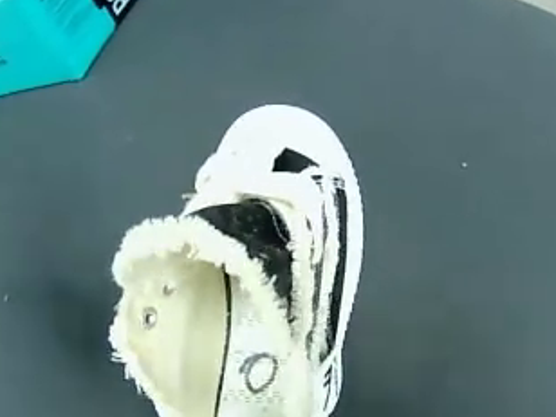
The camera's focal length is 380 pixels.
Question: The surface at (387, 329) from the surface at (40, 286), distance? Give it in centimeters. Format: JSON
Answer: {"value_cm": 28}

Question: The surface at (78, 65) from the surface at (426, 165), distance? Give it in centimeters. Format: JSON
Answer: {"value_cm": 35}

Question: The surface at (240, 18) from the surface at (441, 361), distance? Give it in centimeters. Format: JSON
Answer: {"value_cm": 36}

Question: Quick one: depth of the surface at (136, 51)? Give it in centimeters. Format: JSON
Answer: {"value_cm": 37}

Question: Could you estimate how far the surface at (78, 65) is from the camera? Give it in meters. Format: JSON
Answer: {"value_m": 0.35}

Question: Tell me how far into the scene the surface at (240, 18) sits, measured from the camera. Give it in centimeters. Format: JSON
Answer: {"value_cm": 36}

